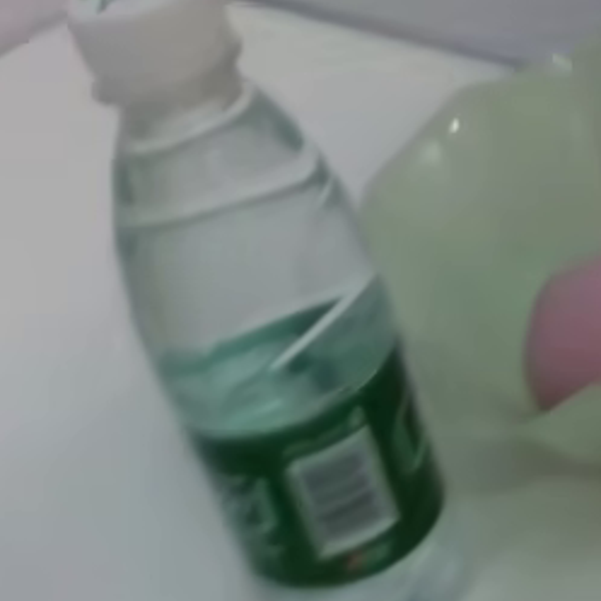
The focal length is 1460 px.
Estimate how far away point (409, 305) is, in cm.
44.9
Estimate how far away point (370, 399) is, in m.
0.357
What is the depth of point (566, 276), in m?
0.418
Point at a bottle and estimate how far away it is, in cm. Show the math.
Position in the image: (257, 300)
Edges: (145, 346), (367, 257)
Span in pixels = √((367 - 145)² + (346 - 257)²) = 239 px
Real span ≈ 5.6 cm
Distance = focal length · real span / span in pixels = 1460 · 5.6 / 239 = 34.2 cm
